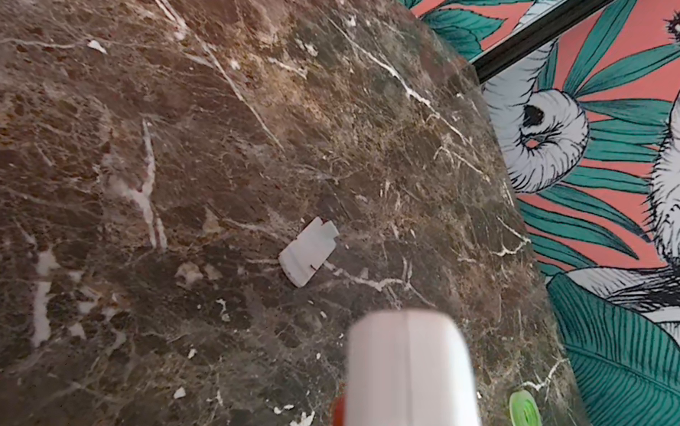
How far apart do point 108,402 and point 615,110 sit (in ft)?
2.635

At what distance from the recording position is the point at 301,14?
483 millimetres

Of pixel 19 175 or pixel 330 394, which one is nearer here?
pixel 19 175

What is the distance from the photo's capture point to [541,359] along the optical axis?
0.620 metres

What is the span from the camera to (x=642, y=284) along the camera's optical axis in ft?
2.358

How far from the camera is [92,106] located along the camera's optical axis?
0.282 m

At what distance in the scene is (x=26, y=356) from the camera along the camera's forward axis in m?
0.210

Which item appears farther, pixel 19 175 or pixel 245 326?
pixel 245 326

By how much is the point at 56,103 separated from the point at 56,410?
135 mm

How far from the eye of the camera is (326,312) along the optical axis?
0.350m

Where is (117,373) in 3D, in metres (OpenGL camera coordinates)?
(-0.096, -0.067, -0.233)

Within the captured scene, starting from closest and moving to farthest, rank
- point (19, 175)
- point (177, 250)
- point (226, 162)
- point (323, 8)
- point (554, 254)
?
point (19, 175), point (177, 250), point (226, 162), point (323, 8), point (554, 254)

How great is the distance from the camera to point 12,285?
21.9cm

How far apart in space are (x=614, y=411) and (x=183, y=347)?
0.708 m

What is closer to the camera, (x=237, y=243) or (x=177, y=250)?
(x=177, y=250)

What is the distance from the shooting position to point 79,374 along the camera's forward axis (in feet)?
0.726

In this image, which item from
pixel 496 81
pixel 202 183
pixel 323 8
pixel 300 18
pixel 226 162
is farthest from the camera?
pixel 496 81

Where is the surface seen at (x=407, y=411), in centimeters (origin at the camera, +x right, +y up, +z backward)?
(1.0, -2.6, -7.0)

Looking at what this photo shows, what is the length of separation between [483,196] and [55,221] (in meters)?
0.532

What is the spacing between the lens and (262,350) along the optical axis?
0.297m

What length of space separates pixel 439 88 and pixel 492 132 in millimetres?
177

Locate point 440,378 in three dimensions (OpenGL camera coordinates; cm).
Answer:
(1.5, -2.3, -7.3)

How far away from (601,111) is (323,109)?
56.1 centimetres
